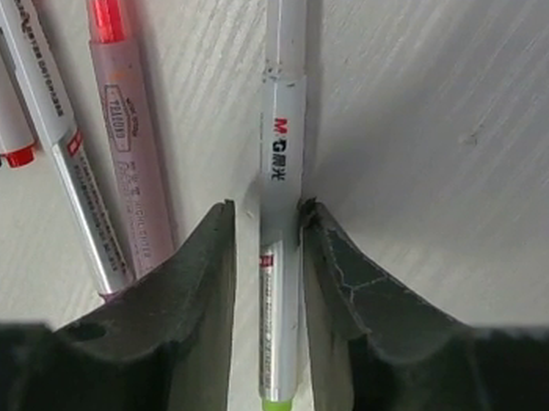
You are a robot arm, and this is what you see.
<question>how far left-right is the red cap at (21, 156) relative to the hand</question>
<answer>2.7 in left.</answer>
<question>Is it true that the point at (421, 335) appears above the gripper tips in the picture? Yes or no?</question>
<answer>No.</answer>
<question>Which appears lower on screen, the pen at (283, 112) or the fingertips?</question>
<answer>The fingertips.</answer>
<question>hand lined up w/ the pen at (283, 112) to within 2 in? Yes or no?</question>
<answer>Yes.</answer>
